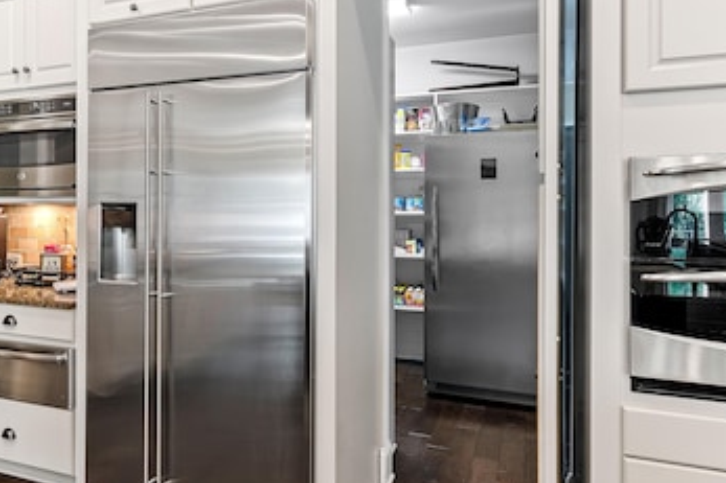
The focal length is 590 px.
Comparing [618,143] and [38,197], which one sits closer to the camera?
[618,143]

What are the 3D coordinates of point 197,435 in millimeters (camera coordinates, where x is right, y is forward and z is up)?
(-658, 2297, -763)

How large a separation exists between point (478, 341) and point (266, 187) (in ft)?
8.59

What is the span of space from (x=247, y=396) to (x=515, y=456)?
71.1 inches

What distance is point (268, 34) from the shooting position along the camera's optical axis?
7.11 ft

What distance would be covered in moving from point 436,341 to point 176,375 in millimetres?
2474

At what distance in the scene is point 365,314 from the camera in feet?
8.60

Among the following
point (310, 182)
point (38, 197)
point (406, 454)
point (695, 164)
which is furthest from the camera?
point (406, 454)

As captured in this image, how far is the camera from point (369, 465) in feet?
8.82

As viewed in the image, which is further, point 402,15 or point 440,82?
point 440,82

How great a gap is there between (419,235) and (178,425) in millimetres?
3390

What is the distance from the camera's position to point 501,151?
4.28 m

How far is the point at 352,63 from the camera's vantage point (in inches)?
93.1

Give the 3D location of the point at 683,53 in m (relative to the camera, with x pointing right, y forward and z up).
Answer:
(0.91, 1.83, 0.55)

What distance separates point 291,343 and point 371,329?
2.04ft

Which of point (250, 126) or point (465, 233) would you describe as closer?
point (250, 126)

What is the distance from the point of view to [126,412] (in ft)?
7.85

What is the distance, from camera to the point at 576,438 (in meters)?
2.14

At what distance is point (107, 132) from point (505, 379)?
3128 millimetres

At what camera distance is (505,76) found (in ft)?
16.7

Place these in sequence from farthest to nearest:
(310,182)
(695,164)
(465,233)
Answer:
(465,233)
(310,182)
(695,164)

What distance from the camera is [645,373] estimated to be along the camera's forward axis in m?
1.91

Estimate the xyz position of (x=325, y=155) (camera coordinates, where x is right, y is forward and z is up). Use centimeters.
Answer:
(-15, 217, 32)
